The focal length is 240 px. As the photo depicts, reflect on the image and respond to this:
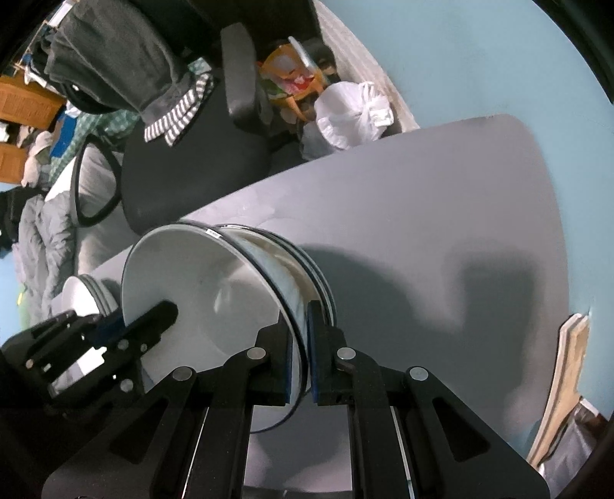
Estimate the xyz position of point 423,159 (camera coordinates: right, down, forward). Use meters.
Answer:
(0.100, -0.071, 0.159)

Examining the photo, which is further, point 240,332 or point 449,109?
point 449,109

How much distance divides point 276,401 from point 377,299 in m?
0.128

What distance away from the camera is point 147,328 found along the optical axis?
0.373 feet

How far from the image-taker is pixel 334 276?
7.01 inches

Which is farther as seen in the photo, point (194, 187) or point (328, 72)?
point (328, 72)

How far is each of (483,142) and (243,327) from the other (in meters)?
0.248

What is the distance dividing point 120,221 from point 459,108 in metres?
1.189

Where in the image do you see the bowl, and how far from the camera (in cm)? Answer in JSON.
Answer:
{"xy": [200, 292], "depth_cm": 14.7}

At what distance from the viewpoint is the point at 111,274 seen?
241 millimetres

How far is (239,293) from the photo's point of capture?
5.87 inches

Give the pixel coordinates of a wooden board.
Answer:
(563, 384)

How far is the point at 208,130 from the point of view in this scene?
1.467 ft

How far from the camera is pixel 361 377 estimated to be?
65mm

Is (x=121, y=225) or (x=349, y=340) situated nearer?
(x=349, y=340)

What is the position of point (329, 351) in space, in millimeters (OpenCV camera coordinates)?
(12, 38, 82)

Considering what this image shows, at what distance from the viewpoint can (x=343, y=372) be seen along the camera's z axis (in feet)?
0.238

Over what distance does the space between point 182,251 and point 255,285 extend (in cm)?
5.0

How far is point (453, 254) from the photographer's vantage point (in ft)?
0.512
